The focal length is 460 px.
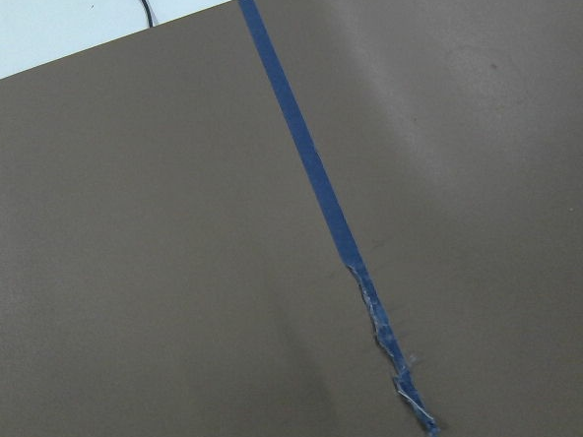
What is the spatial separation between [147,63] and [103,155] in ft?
0.23

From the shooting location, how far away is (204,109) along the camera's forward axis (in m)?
0.28

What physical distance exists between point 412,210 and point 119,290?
16.4 centimetres

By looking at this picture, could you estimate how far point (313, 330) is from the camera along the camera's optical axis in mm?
229

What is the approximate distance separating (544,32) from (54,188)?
311 mm

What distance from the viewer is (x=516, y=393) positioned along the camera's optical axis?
0.21 meters

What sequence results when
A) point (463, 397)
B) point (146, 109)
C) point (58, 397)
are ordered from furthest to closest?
point (146, 109) > point (58, 397) > point (463, 397)

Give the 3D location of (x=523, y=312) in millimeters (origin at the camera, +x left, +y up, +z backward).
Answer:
(-112, -45, -219)

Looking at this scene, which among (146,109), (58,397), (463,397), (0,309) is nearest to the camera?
(463,397)

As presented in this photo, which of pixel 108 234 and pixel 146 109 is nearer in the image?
pixel 108 234

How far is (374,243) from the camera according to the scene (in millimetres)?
240

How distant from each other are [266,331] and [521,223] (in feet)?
0.47

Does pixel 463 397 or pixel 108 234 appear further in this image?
pixel 108 234

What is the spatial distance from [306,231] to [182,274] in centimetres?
7.1

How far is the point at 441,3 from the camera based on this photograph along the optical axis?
291mm

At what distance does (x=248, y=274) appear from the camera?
244mm

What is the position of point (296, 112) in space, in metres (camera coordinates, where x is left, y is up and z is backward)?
(-0.003, 0.064, -0.275)

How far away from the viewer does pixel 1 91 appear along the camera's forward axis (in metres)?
0.31

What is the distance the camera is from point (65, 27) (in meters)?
0.47

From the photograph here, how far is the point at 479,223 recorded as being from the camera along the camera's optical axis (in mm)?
237

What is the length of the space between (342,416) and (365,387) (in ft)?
0.06

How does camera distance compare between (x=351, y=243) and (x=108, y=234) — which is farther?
(x=108, y=234)

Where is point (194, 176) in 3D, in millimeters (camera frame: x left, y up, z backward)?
(57, 25, -269)
